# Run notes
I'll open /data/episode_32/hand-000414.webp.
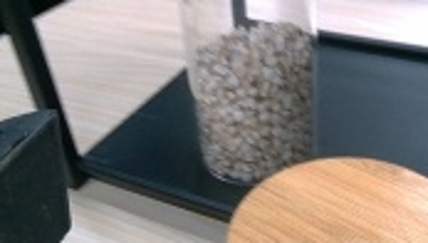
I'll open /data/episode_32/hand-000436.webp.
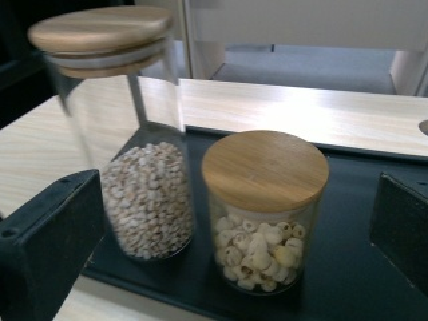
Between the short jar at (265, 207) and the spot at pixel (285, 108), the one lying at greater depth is the spot at pixel (285, 108).
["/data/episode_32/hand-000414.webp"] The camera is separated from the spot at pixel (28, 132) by nine centimetres.
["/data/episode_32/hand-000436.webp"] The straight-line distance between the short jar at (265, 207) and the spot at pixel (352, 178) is twenty centimetres.
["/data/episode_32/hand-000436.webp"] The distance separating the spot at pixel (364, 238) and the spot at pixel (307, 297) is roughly eight centimetres.
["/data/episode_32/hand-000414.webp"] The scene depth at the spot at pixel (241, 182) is twenty-eight centimetres.
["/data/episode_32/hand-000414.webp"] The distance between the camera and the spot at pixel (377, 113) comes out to thirty-five centimetres.
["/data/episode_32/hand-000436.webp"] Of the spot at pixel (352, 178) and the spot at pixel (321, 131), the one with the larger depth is the spot at pixel (321, 131).
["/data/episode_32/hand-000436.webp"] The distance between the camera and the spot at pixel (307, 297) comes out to twenty-one centimetres.
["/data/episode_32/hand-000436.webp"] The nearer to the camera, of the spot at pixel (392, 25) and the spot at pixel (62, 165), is the spot at pixel (62, 165).
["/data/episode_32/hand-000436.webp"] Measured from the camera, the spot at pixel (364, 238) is twenty-five centimetres away.
